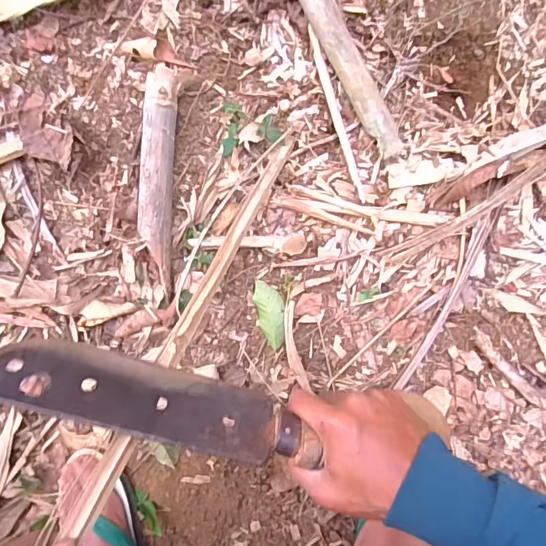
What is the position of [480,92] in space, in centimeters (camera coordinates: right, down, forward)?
(24.8, -21.5, 53.8)

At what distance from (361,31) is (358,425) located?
46.4 cm

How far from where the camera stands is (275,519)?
53.7 centimetres

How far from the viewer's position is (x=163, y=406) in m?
0.331

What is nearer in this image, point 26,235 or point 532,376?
point 532,376

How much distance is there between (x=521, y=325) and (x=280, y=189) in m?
0.328

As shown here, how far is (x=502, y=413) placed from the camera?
0.528 m

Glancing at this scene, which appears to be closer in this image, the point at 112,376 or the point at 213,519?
the point at 112,376

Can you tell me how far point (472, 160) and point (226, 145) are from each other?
11.35 inches

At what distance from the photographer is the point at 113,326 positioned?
56.7 centimetres

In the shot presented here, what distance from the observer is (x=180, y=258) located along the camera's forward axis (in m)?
0.567

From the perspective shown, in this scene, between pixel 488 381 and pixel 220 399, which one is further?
pixel 488 381

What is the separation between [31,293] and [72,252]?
0.070 metres

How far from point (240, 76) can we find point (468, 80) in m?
0.281

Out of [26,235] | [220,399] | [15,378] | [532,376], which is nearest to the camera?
[15,378]

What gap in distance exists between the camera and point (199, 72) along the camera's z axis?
22.22 inches

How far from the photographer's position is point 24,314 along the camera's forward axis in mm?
568

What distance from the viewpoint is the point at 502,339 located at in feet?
1.747

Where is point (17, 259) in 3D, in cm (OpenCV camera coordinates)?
(-32.9, -1.7, 58.0)

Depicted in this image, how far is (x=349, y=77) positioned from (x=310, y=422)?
0.398 metres

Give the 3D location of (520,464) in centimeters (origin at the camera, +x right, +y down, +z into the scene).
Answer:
(28.9, 22.3, 52.7)

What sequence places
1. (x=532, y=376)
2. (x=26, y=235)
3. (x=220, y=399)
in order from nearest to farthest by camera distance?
(x=220, y=399) < (x=532, y=376) < (x=26, y=235)

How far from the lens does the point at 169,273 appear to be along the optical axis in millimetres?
554
